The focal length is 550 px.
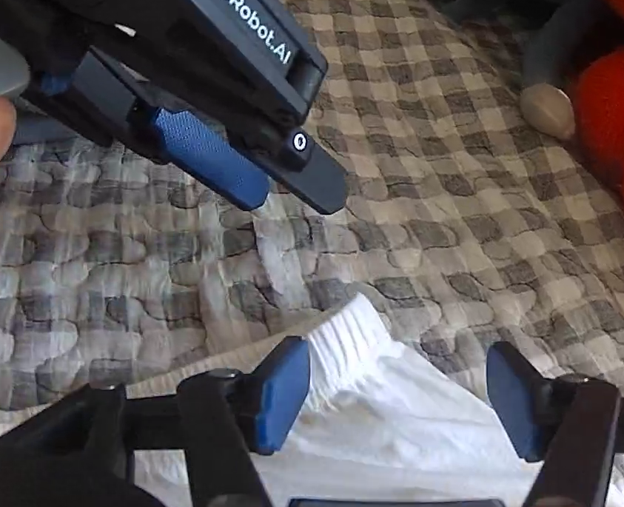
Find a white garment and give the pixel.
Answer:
[391,414]

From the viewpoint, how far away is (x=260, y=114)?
140mm

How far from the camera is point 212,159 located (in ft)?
0.669

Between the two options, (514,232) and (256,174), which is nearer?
(256,174)

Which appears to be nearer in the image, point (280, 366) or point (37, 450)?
point (37, 450)

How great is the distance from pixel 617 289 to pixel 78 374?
25.3 centimetres

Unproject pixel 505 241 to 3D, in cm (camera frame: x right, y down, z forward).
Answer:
(9.7, -0.5, 26.6)

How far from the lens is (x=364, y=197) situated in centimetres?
27.3

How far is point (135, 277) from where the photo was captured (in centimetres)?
21.6

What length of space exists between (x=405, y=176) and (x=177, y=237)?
0.128 m

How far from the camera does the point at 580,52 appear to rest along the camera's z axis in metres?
0.410

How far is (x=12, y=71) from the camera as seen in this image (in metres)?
0.119

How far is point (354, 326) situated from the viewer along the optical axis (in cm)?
20.2

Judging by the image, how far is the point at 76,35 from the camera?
123 millimetres

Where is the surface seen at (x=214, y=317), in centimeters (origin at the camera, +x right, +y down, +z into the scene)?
(-3.8, 2.5, 20.8)

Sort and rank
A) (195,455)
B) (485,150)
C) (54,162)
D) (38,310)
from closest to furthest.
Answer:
1. (195,455)
2. (38,310)
3. (54,162)
4. (485,150)

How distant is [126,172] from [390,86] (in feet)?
0.590

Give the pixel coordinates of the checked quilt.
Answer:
(391, 170)

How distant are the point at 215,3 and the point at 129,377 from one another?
0.132 m
